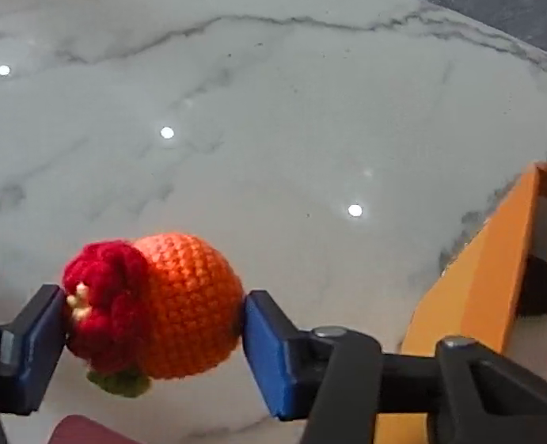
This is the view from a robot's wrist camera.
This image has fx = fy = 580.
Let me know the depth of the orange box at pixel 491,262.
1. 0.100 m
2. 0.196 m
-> 2. 0.196 m
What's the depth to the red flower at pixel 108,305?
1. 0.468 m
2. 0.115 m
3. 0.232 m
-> 2. 0.115 m
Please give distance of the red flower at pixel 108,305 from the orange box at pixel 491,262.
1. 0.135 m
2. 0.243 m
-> 1. 0.135 m
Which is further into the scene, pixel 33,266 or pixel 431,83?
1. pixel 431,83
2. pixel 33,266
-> 1. pixel 431,83
